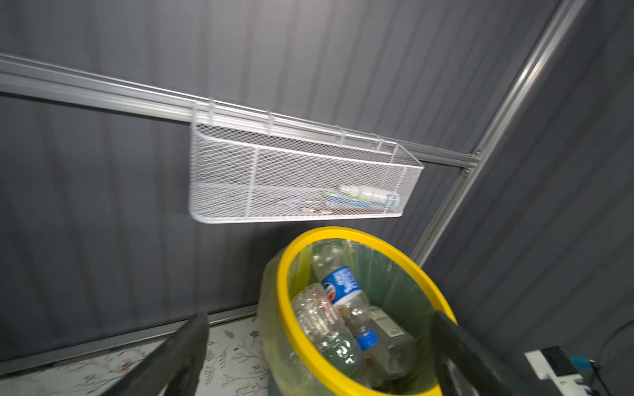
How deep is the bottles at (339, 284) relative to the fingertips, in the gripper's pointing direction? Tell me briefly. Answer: About 22.0 centimeters, forward only.
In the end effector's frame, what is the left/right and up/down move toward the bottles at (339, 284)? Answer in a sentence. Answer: The sideways and vertical offset from the gripper's axis to the bottles at (339, 284) is 4.1 centimeters to the right and 21.0 centimeters down.
